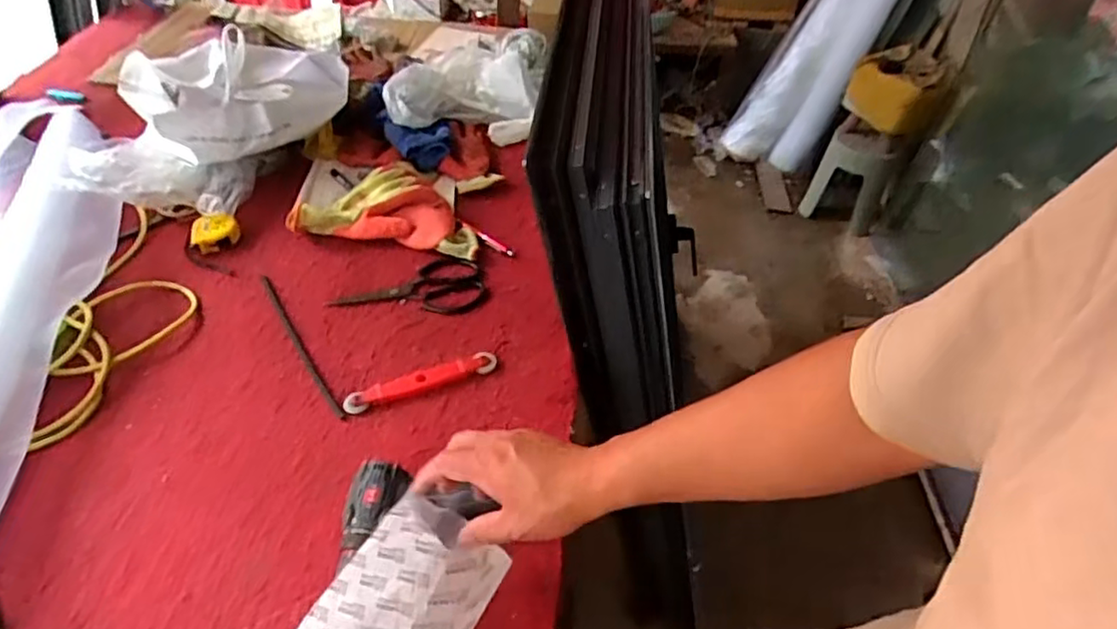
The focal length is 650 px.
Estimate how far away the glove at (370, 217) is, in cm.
103.9
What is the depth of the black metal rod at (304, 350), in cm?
86.7
